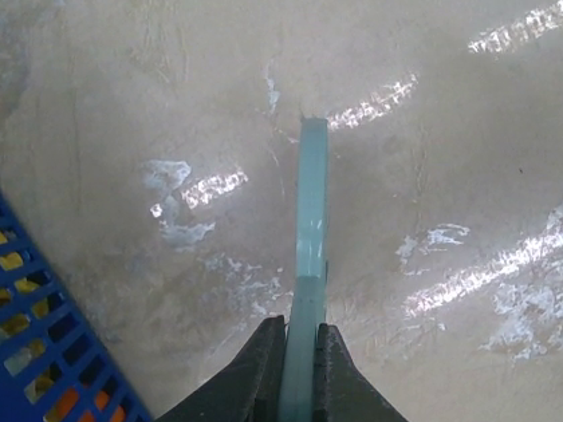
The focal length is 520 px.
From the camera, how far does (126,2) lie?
1.029ft

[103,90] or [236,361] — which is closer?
[236,361]

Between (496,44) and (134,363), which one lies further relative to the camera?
(134,363)

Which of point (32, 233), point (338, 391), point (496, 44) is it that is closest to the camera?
point (338, 391)

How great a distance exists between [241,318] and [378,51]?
18.0 cm

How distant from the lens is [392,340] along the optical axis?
12.64 inches

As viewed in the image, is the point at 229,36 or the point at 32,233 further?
the point at 32,233

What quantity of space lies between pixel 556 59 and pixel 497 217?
9.6cm

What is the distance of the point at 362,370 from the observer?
0.325 meters

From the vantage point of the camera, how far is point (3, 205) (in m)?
0.325

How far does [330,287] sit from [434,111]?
122mm

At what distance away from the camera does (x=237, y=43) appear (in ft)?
1.016

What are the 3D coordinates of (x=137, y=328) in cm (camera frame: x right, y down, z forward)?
(-9.1, 7.5, 33.7)

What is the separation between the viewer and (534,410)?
317 millimetres

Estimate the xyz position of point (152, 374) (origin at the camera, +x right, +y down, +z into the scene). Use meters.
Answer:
(-0.083, 0.106, 0.339)

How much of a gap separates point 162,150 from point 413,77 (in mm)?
154

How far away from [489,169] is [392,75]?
80 mm

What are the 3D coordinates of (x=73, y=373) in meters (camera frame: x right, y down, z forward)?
(-0.112, 0.087, 0.286)

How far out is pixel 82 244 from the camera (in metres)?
0.334

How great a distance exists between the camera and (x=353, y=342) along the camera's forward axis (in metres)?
0.324

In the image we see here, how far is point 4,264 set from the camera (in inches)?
11.38

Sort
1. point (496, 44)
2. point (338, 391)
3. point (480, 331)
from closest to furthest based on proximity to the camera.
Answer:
1. point (338, 391)
2. point (496, 44)
3. point (480, 331)

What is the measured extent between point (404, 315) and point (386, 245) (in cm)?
4.6
